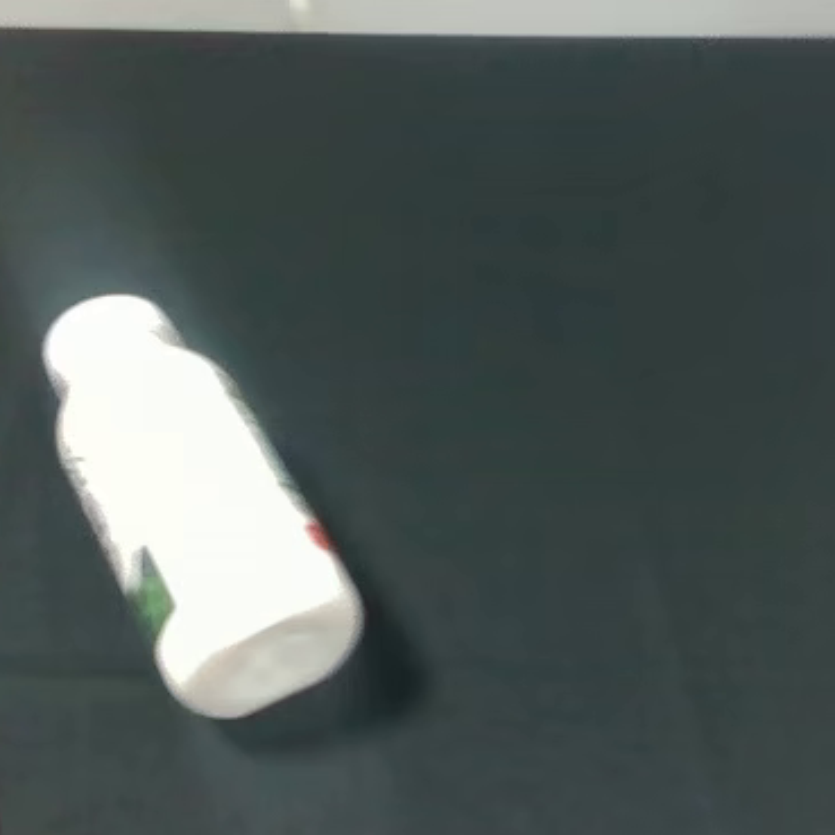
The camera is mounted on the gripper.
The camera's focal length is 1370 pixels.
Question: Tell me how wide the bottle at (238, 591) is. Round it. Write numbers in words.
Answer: Six centimetres.

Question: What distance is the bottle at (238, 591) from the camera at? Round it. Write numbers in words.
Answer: Thirty-seven centimetres.

